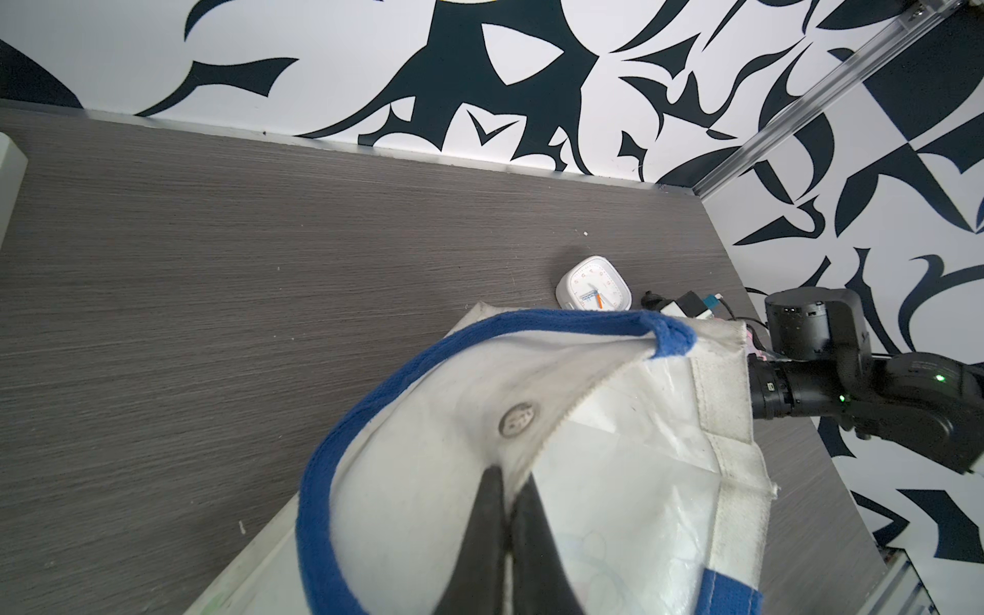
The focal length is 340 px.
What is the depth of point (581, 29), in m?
0.435
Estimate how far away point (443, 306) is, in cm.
41.6
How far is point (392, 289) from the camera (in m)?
0.398
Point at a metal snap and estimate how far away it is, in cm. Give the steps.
Position in the image: (517, 417)
Endpoints: (501, 434), (532, 404)
Span in the image = sqrt((532 - 501)^2 + (434 - 404)^2) = 43 px
Actual span: about 1.3 cm
Distance from the camera = focal length * actual span / span in the image = 340 * 1.3 / 43 = 10.3 cm
